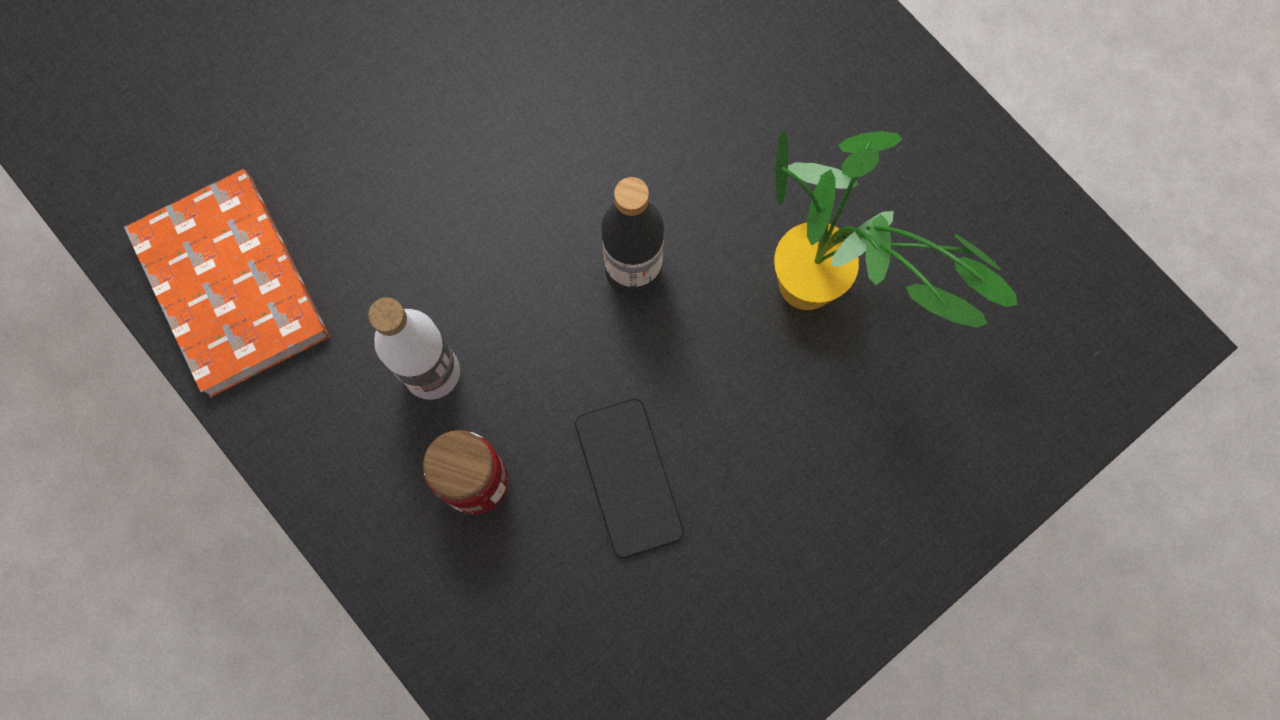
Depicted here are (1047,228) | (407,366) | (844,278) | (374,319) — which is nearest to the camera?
(374,319)

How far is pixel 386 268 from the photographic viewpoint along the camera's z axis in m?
1.310

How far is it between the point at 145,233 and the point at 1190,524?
163.9 centimetres

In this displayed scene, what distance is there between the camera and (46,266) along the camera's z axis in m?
2.115

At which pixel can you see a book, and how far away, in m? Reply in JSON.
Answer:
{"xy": [226, 283], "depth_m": 1.277}

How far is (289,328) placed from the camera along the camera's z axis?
4.154ft

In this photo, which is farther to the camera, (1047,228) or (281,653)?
(281,653)

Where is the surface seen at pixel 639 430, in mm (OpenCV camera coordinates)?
(-1, 72, 1262)

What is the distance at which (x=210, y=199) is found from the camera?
1.298 metres

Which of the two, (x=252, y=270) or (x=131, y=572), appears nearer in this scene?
(x=252, y=270)

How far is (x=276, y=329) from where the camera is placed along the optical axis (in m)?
1.266

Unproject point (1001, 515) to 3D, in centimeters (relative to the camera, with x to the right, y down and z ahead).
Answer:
(36.7, 15.8, 125.0)

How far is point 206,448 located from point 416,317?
1068 mm

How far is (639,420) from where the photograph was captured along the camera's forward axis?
4.148ft

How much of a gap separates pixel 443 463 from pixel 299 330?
0.246 m

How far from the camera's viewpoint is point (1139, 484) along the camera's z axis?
2.024 metres

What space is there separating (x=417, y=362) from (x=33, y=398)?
1233 millimetres

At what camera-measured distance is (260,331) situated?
126.6 centimetres
